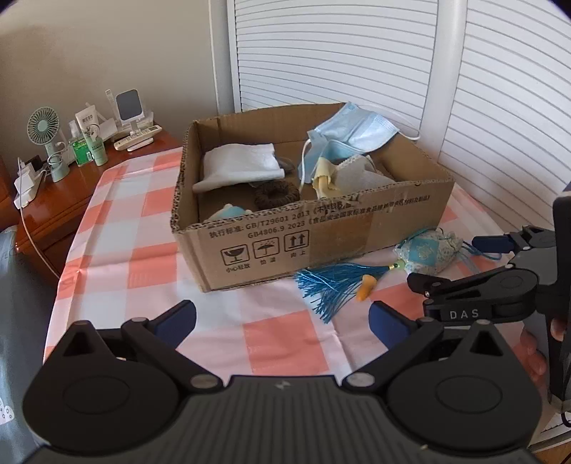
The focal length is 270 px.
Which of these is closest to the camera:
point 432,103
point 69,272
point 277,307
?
point 277,307

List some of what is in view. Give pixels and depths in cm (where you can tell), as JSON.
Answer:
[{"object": "wooden nightstand", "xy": [54, 200], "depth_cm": 45.3}, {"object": "small fan", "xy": [45, 125]}]

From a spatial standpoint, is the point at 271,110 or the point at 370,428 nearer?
the point at 370,428

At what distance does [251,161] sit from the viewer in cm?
30.4

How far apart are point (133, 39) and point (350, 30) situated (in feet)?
2.22

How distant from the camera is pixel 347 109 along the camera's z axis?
11.05 inches

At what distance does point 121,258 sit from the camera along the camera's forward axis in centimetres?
25.7

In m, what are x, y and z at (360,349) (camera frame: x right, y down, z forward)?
(0.060, 0.082, 0.183)

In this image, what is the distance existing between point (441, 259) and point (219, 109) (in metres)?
0.98

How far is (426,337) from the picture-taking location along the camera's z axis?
0.07 metres

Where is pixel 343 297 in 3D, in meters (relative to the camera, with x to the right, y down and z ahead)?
(0.053, 0.049, 0.221)

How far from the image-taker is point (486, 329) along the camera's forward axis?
69mm

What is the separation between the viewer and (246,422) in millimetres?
46

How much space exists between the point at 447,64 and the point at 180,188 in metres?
0.44

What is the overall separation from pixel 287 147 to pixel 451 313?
332 mm

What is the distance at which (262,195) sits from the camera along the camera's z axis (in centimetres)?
27.1

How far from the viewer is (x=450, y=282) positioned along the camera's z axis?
16.6 cm

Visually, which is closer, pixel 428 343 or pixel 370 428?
pixel 370 428
